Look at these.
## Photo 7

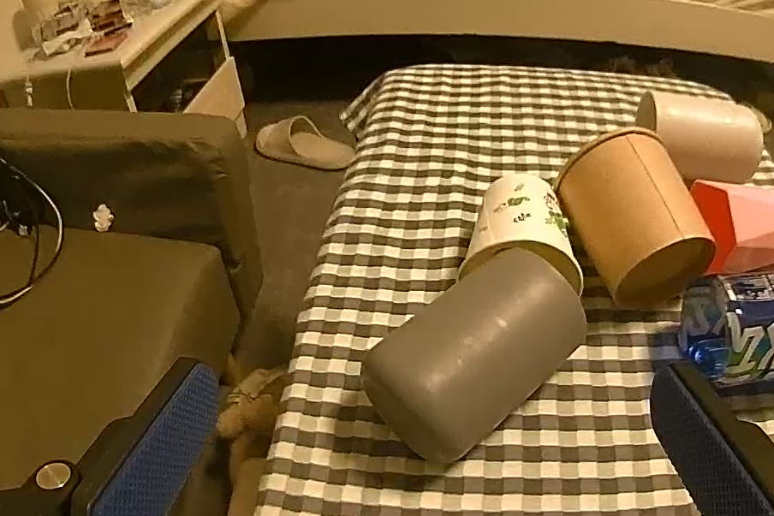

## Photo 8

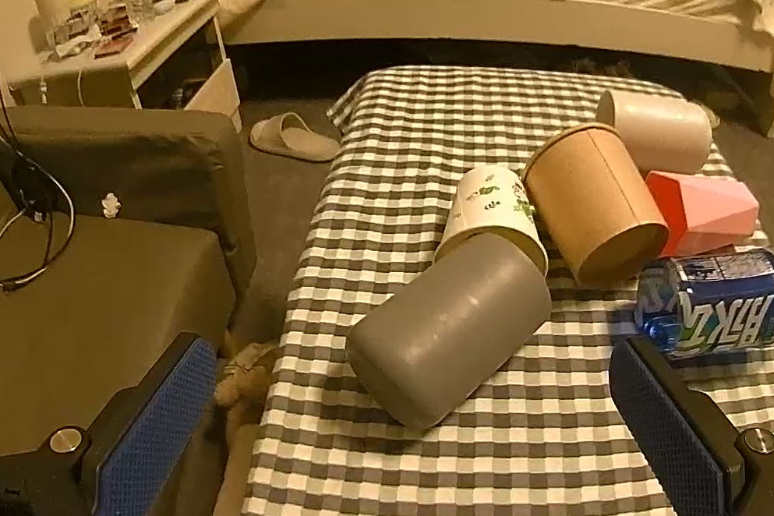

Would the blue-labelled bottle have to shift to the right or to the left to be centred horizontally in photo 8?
Left
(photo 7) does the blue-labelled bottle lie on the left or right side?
Right
